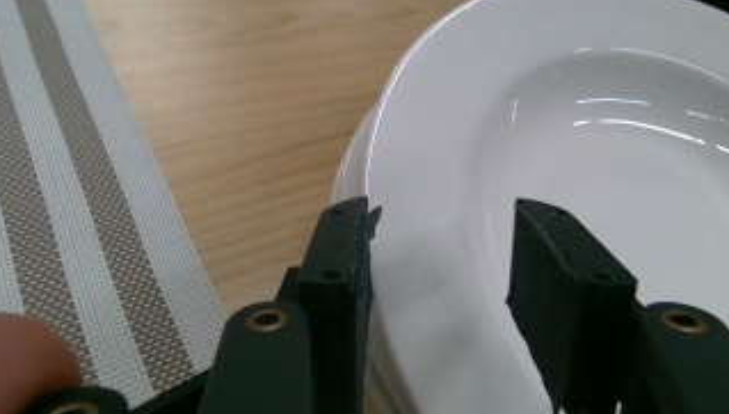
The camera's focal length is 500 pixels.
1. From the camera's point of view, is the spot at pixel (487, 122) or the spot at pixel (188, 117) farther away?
the spot at pixel (188, 117)
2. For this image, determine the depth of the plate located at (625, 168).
18.6 cm
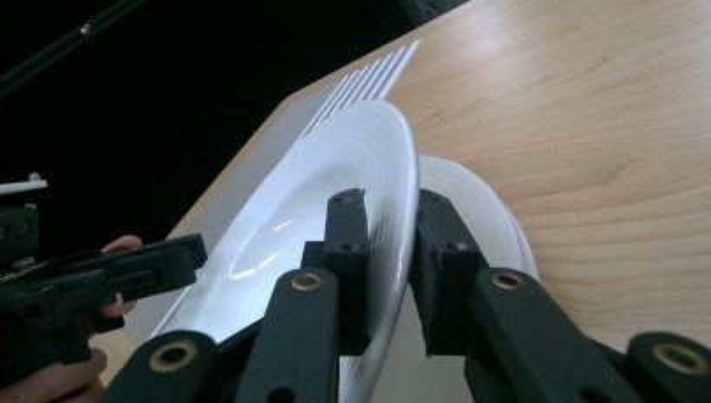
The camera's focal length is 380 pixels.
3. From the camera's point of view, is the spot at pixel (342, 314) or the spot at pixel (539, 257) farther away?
the spot at pixel (539, 257)
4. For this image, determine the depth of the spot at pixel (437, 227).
8.3 cm
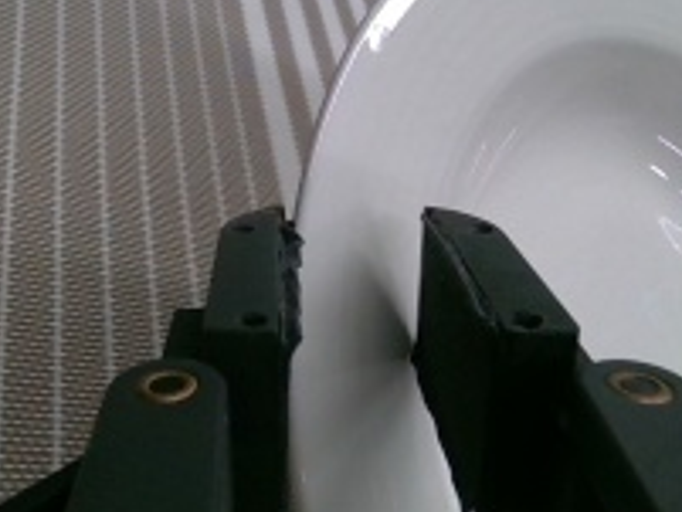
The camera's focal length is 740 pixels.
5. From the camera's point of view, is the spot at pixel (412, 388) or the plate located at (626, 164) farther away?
the plate located at (626, 164)
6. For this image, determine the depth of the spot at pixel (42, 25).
22.2 cm
